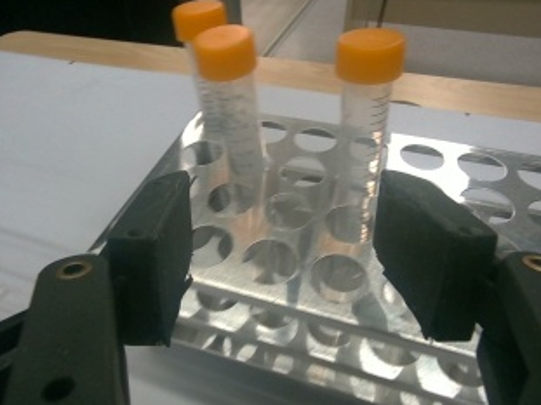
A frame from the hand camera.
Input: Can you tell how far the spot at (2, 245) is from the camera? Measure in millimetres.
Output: It's about 229 millimetres away.
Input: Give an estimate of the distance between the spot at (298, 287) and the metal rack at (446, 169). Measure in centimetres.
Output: roughly 8.5 centimetres
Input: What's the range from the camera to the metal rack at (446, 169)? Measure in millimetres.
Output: Its depth is about 159 millimetres.
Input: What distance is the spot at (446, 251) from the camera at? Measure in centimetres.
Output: I'd say 7.3 centimetres.
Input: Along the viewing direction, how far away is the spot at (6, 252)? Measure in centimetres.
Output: Around 22.6 centimetres.
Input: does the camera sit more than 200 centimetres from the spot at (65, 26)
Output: Nope
